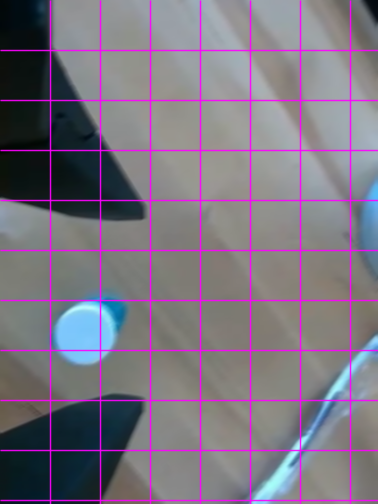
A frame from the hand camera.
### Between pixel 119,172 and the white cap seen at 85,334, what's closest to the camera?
pixel 119,172

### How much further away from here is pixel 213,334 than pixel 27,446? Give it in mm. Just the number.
168

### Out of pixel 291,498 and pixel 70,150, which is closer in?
pixel 70,150

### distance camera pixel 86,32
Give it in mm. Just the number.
231

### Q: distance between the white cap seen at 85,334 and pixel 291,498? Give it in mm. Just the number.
215

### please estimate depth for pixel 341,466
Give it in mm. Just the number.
263

